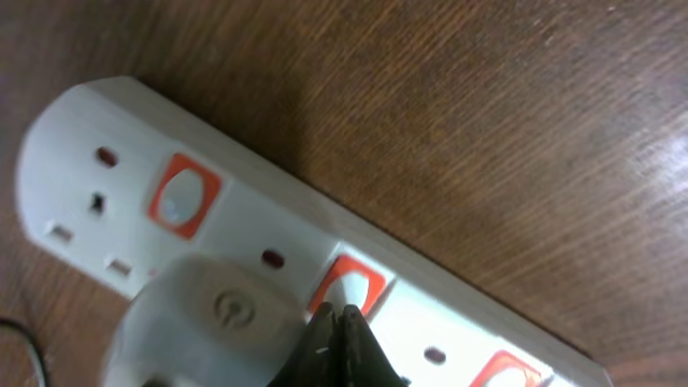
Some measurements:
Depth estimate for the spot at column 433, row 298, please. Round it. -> 0.10 m
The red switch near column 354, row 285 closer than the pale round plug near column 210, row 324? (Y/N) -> N
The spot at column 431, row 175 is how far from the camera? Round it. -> 0.10 m
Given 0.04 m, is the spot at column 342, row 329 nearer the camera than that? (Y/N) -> N
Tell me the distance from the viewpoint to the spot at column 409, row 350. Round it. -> 0.10 m
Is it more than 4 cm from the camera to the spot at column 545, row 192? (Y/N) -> Y
